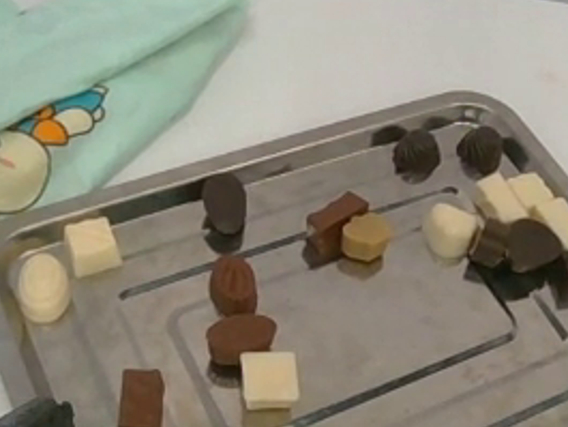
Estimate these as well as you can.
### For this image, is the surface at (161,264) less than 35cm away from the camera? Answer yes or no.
no

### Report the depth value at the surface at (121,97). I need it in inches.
approx. 21.9in

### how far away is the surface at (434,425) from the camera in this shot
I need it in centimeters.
approx. 46.1cm

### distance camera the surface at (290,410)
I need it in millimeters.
approx. 460mm

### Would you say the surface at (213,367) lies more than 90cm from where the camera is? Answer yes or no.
no

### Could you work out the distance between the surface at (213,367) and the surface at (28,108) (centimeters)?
approx. 18.1cm

